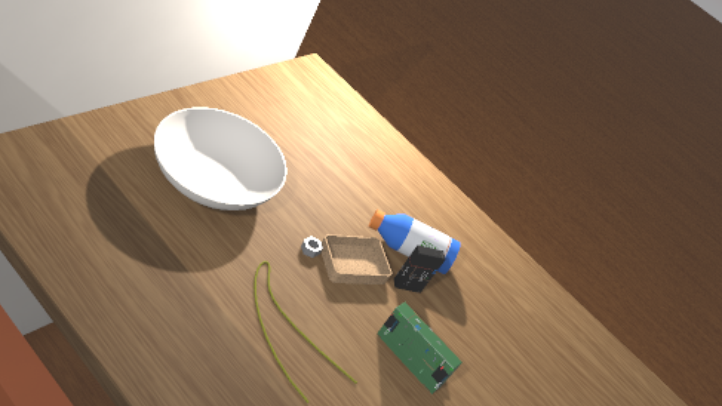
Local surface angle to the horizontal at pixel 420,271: 90°
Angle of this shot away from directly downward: 51°
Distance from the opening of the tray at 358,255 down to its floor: 2 cm
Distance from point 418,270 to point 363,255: 9 cm
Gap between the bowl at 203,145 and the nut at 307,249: 8 cm
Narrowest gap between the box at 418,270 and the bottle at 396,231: 3 cm
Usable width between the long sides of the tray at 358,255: 7 cm
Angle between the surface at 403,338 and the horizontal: 90°
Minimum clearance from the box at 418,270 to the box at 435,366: 8 cm
